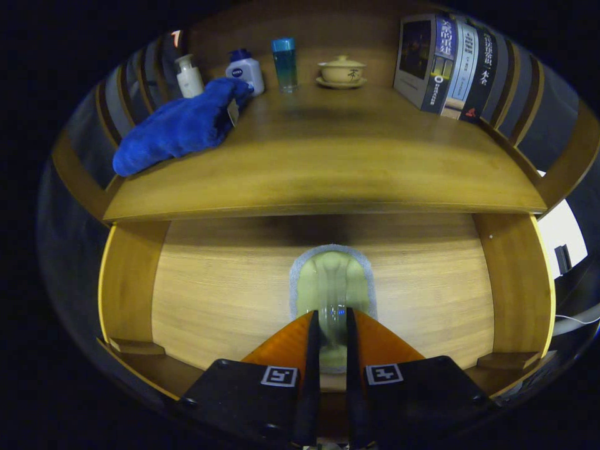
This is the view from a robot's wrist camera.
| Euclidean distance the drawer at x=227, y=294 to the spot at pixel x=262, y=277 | 54 millimetres |
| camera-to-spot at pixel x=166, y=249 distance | 285 millimetres |
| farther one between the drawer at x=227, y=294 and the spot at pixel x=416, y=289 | the drawer at x=227, y=294 |
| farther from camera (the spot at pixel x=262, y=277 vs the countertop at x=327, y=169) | the spot at pixel x=262, y=277 |
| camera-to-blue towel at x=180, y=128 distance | 157 millimetres |
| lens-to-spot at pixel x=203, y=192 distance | 160 millimetres |
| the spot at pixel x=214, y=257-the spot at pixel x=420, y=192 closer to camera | the spot at pixel x=420, y=192 |
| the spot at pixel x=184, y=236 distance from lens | 294 millimetres |
